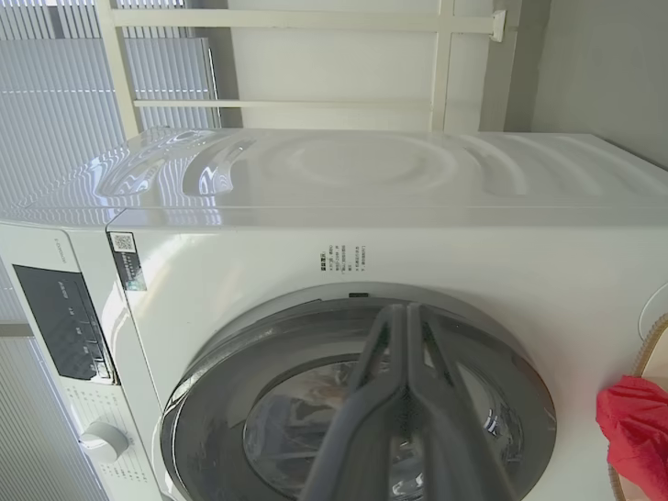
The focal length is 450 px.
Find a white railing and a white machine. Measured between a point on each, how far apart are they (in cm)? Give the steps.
White railing: pixel (443, 24), depth ~ 98.2 cm
White machine: pixel (211, 261), depth ~ 41.2 cm
Gap in the image plane ~ 56.9 cm
Depth gap = 98.2 - 41.2 = 57.0 cm
Total distance = sqrt(gap in the image plane**2 + depth gap**2) = sqrt(56.9**2 + 57.0**2) = 80.5 cm
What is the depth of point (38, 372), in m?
1.380
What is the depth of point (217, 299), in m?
0.433
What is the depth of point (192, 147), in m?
0.585
